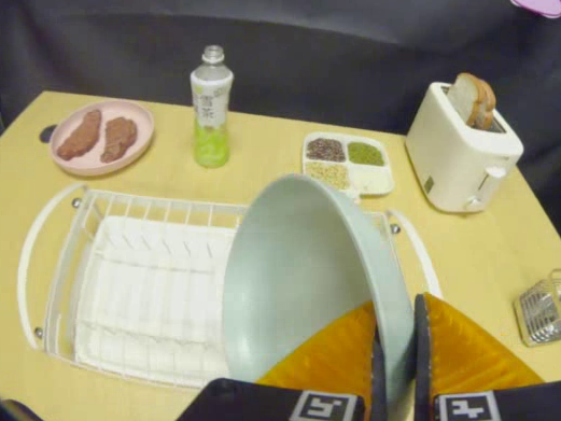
| the white toaster at (459,162) or the dish rack at (127,285) in front | The dish rack |
| pixel (382,191) depth estimate | 58 centimetres |
| Euclidean the dish rack at (127,285)–the white divided tray at (349,162) | 45 centimetres |
| measured distance the white toaster at (459,162) to the basket at (557,308) | 30 centimetres |
| depth of the white divided tray at (349,162) | 63 centimetres |
| the basket at (557,308) range from camera | 32 centimetres |
| less depth (pixel (188,23) vs pixel (534,302)) | Pixel (534,302) |
| pixel (418,71) camera depth | 68 centimetres |
